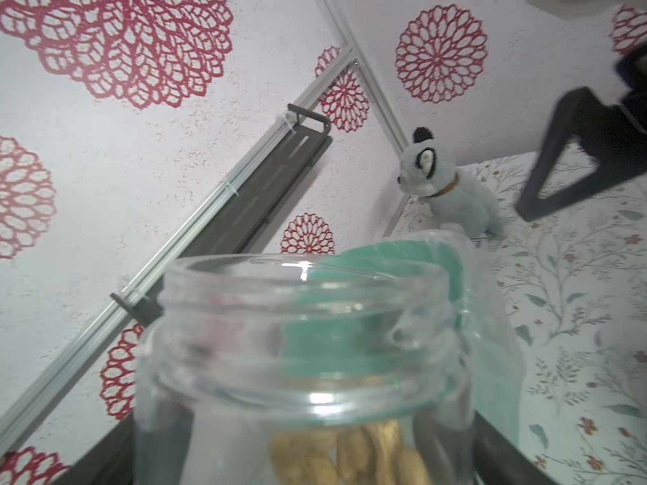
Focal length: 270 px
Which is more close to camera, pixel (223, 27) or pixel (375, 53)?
pixel (223, 27)
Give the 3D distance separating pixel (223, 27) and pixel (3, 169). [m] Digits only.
0.433
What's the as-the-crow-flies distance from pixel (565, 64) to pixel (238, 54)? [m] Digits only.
0.665
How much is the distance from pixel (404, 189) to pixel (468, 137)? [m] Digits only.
0.325
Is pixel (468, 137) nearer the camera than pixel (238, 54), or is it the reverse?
pixel (238, 54)
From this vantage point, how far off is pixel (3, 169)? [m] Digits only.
0.344
